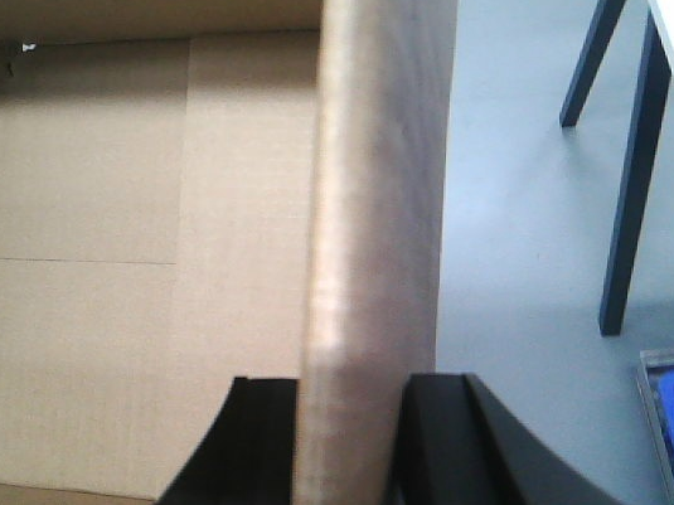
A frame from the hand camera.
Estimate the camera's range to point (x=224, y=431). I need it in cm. 9.3 centimeters.
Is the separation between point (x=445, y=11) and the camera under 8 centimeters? No.
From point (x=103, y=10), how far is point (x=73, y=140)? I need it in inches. Just about 3.2 inches.
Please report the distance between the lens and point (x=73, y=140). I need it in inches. 14.5 inches from the camera.
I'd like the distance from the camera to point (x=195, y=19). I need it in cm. Maybe 32.8 centimeters.
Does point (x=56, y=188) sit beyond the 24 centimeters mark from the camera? Yes.
